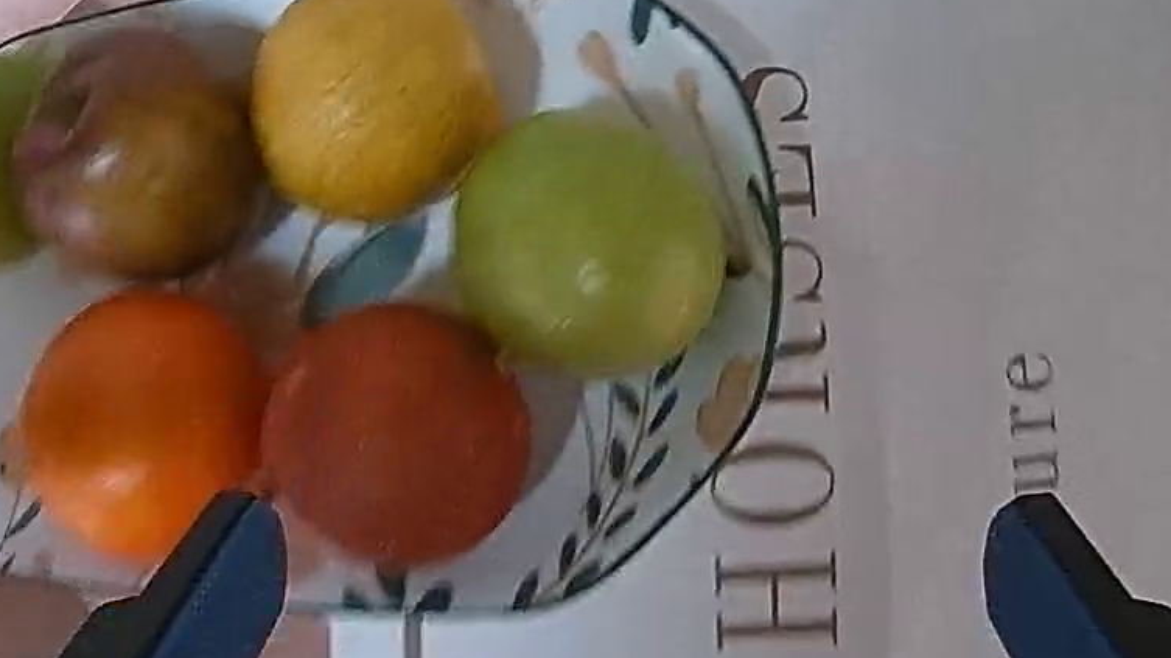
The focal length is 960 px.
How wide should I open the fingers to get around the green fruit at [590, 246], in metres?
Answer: Maybe 0.053 metres.
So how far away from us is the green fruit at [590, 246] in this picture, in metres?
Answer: 0.174 metres.
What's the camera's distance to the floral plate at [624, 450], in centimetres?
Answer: Roughly 20.6 centimetres from the viewpoint.
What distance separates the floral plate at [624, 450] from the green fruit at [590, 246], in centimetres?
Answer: Looks like 5.6 centimetres.
